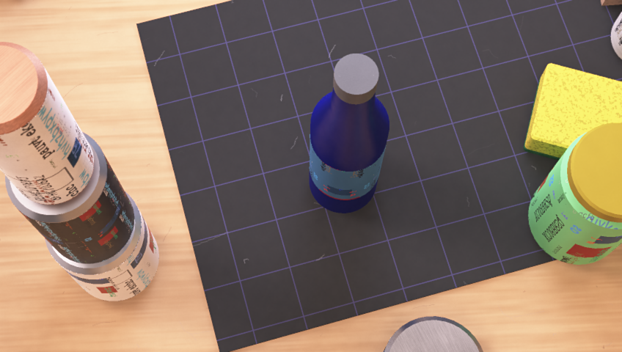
(1) Order the can at column 39, row 132 and the bottle at column 348, row 137 by distance to the camera: which is closest?
Solution: can
(2) Order the spot at pixel column 96, row 191 and the spot at pixel column 595, row 158 by distance to the camera: which is closest?
Solution: spot at pixel column 96, row 191
(3) Order the spot at pixel column 385, row 94 and the spot at pixel column 381, row 130 by distance to the camera: which is closest?
Solution: spot at pixel column 381, row 130
(4) Give the depth of the spot at pixel column 572, row 90 relative to the camera. I need it in millimetres. Digits only.
Solution: 885
(5) Guess how far the spot at pixel column 315, row 152 is from the lens. I need it in millimetres. Digits only.
Solution: 780
(6) how far away is the spot at pixel column 380, row 315 from the camera in this shot
I need it in millimetres. Digits only.
Solution: 858
(7) Estimate the real-world distance between the bottle at column 348, row 137 and the can at column 39, row 132. I need it in millimetres. Digits only.
Solution: 257
(8) Not the pixel distance, the real one: how far is the spot at pixel column 96, row 191 from the spot at pixel column 381, row 130, in millimetres? Digits only.
Solution: 218
